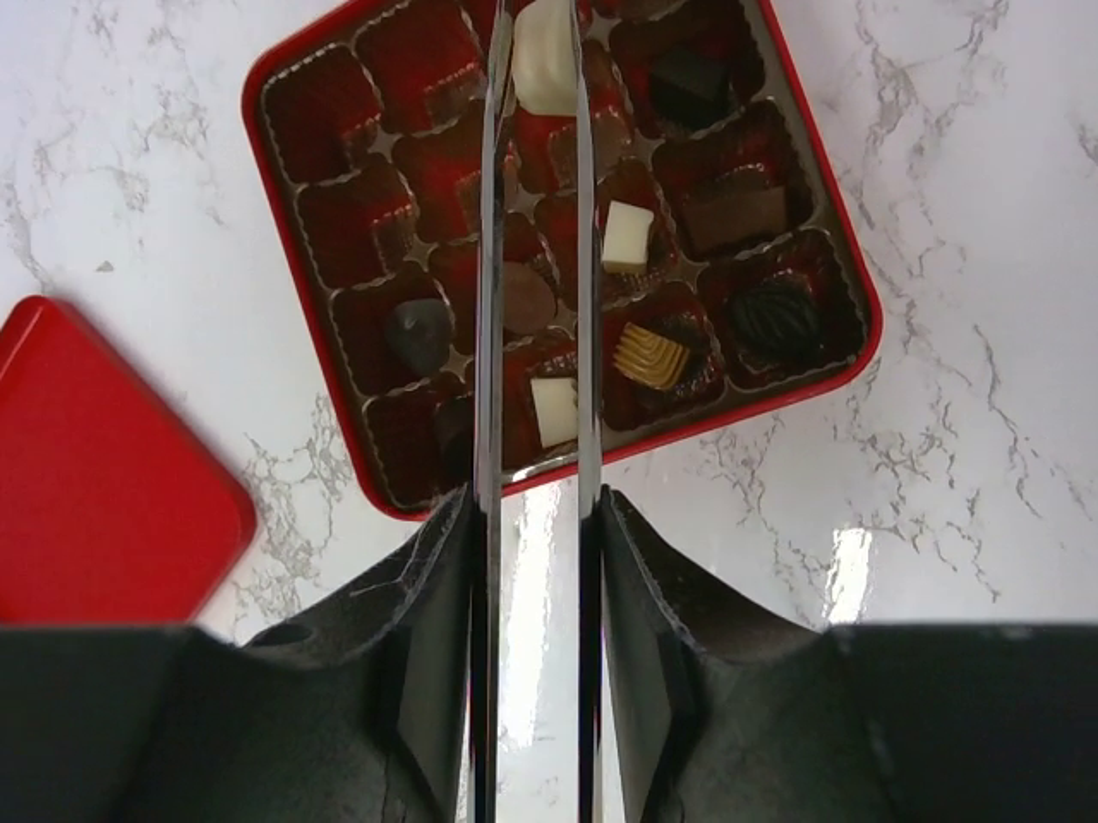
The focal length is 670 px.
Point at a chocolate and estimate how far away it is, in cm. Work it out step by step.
Pixel: (417, 326)
Edges: (418, 300), (418, 376)
Apparent span = 376 - 300 = 76 px
Actual span ≈ 3.0 cm
Depth = focal length * actual span / apparent span = 670 * 3.0 / 76 = 26.4 cm
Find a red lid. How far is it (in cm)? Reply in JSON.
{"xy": [124, 522], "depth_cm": 35.0}
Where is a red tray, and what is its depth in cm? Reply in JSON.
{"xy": [361, 115], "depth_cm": 27.7}
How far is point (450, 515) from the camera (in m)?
0.126
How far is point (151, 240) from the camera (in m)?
0.339
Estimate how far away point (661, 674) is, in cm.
7.0
